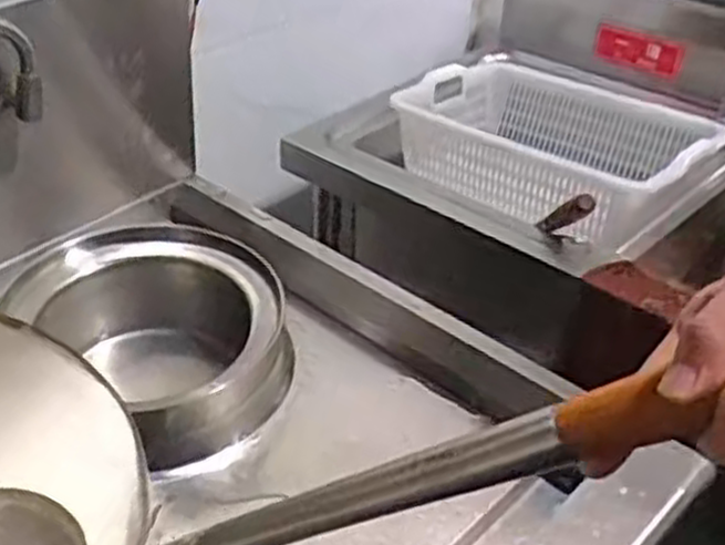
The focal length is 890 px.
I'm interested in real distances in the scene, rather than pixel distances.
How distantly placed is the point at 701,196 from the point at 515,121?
400 millimetres

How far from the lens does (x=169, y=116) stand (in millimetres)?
1204

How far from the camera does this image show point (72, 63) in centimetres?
112.2

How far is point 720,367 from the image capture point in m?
0.309

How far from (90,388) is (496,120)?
1.042m

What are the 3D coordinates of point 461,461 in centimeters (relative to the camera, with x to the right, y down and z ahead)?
(4.1, 7.9, 37.2)

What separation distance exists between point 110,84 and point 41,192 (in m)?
0.215

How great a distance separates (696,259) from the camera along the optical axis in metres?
1.255

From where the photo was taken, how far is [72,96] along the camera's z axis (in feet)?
3.807

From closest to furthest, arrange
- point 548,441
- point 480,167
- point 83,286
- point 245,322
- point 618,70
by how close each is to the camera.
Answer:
point 548,441, point 83,286, point 245,322, point 480,167, point 618,70

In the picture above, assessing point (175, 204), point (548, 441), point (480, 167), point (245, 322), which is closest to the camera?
point (548, 441)

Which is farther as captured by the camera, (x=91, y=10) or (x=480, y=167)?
(x=480, y=167)

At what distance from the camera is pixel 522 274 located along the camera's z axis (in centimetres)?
108.2

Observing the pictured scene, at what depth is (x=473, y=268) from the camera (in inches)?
44.78

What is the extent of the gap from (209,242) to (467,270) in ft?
1.088

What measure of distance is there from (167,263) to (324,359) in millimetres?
218

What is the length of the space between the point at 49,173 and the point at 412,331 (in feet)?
1.996

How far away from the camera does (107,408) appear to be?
64.0 cm

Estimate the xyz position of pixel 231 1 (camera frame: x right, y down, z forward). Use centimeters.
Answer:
(-22.6, -46.6, 153.4)

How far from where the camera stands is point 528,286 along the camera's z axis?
3.566ft

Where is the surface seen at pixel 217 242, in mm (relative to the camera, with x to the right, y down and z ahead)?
(-174, -36, 1053)

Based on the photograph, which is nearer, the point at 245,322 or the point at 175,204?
the point at 245,322

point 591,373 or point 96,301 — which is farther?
point 591,373
